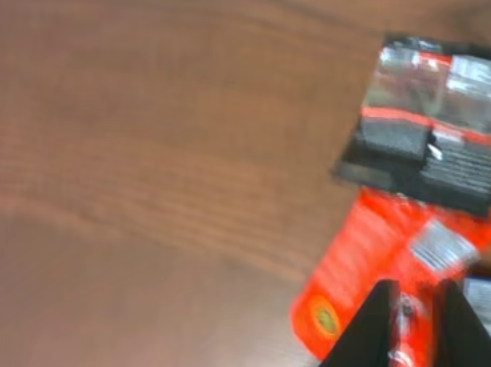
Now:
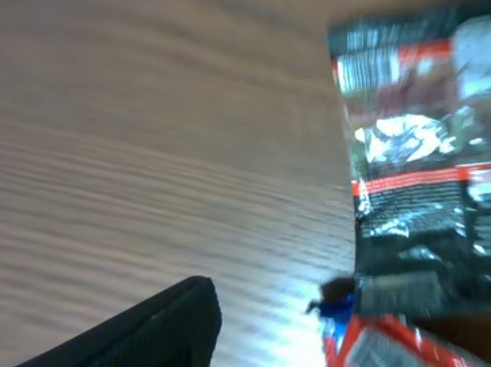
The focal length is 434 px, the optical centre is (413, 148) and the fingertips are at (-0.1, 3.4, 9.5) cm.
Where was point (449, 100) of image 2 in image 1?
[439, 84]
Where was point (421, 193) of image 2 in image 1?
[402, 125]
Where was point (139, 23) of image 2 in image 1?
[243, 19]
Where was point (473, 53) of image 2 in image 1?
[462, 68]
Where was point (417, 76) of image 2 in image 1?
[425, 67]
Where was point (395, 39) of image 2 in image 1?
[420, 47]
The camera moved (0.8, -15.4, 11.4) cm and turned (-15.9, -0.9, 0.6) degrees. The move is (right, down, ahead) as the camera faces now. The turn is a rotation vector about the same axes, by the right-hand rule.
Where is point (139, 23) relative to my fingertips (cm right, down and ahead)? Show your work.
Same point in image 1: (243, 19)
Lens distortion: small
Without the rotation = (243, 19) rotated by (15.9, 0.9, -0.6) degrees = (226, -124)
Disparity in y = -124 - 23 = -147 px
Pixels from centre = -124 - 148 = -272 px
Depth = (focal length * move down - pixels from centre * move ahead) / disparity = (434 * (-15.4) - (-272) * 11.4) / (-147) = (-6683.6 - (-3100.8)) / (-147) = -3582.8 / (-147) = 24.4 cm
Right of the camera ≈ -15.7 cm
Down from the camera ≈ -7.1 cm
Offset = (right, down, depth) - fingertips = (-15.7, -7.1, 24.4) - (-0.1, 3.4, 9.5) = (-15.6, -10.5, 14.9) cm
Between the fingers? no
